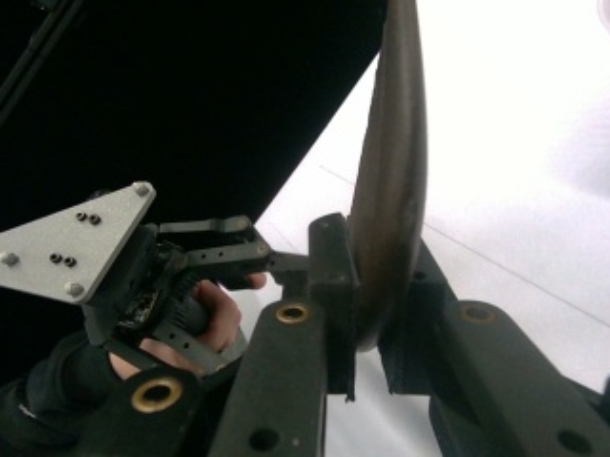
Q: which is nearer, the point at 372,298 or the point at 286,124
A: The point at 372,298.
Q: what's the real distance the point at 286,124 to the point at 161,136
A rough figure will do. Don't use digits.
A: Three hundred twenty-five millimetres.
Q: Give the depth of the point at 447,61 relative to the camera. A rough figure will do. Don't use digits.
A: Four hundred fifteen millimetres.
